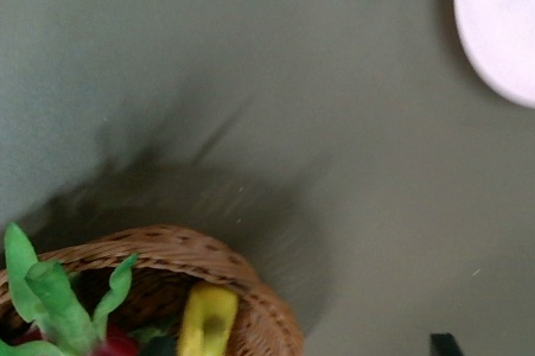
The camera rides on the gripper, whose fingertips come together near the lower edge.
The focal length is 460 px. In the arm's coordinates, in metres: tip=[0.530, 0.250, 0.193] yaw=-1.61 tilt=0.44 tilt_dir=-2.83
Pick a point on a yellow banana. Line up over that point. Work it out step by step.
Yellow banana: pixel (210, 309)
Spot straight below the gripper: (271, 125)
Gap right in the picture: about -0.052 m
Gap up in the picture: about -0.094 m
Picture right, in the arm's axes = (cos(yaw), sin(yaw)) = (cos(-1.61), sin(-1.61)) = (-0.039, -0.999)
Picture up, in the arm's axes = (-sin(yaw), cos(yaw)) = (0.999, -0.039)
Move = gap right * picture right + gap up * picture up = -0.052 * (-0.039, -0.999) + (-0.094) * (0.999, -0.039) = (-0.092, 0.056) m
Target = tip + move = (0.530, 0.250) + (-0.092, 0.056) = (0.438, 0.306) m
Length of the move = sqrt((-0.092)^2 + 0.056^2) = 0.108 m
Lined up to begin with (within 0.02 m)? 0.108 >= 0.02, so no
